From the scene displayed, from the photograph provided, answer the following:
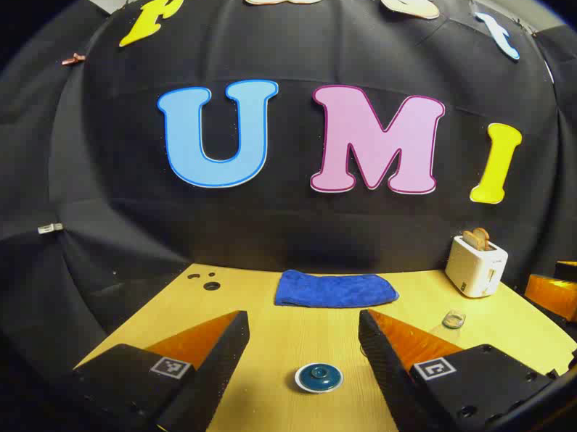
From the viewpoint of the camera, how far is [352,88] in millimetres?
499

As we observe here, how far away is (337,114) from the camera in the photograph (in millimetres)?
532

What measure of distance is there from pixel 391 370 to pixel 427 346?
25mm

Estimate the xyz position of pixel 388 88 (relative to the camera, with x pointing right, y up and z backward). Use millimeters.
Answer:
(256, 379, -487)

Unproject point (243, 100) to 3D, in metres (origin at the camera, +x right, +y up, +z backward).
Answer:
(-0.121, 0.335, -0.531)

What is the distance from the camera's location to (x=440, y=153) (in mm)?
541

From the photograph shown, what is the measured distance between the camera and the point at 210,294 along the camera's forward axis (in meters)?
0.659

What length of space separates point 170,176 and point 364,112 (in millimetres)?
575

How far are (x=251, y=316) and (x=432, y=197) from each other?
2.102 feet

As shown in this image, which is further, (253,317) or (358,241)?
(358,241)

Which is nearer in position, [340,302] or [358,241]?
[340,302]

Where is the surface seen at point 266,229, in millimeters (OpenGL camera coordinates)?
(-67, -46, -698)

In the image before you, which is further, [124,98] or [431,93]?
[124,98]

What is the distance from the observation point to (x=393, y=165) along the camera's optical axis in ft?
1.919

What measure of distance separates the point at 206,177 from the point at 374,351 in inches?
24.15

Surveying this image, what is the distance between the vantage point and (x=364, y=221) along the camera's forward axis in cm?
66.4

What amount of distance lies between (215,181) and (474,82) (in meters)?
0.859

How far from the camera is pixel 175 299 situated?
0.607 metres

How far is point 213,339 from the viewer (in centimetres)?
10.6

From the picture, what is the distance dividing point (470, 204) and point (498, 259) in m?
0.232

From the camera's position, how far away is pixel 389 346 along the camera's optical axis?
0.092 metres
